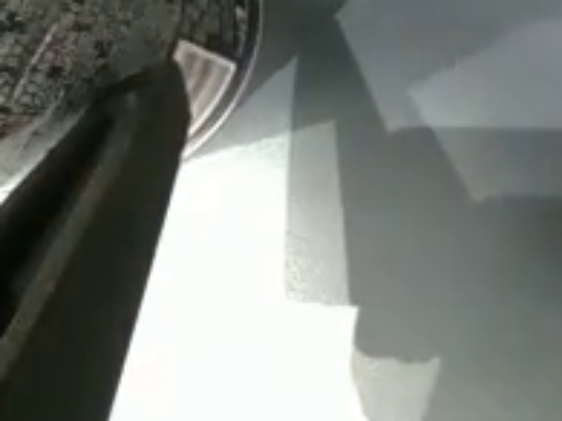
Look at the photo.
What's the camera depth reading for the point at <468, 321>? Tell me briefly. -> Estimated at 18.7 centimetres.
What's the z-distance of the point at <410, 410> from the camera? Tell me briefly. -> Somewhere near 18.8 centimetres.
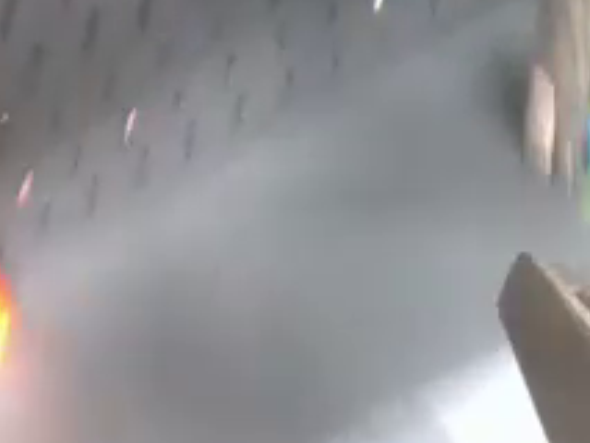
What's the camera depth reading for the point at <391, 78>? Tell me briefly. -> Estimated at 44.8 centimetres.
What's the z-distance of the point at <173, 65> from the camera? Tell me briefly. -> Somewhere near 39.1 centimetres.
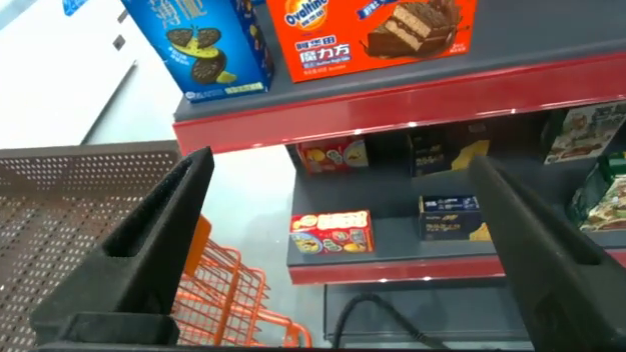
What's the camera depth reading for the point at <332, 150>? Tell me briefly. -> Estimated at 81.6 centimetres.
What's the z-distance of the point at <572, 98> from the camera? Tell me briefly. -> Somewhere near 28.8 centimetres.
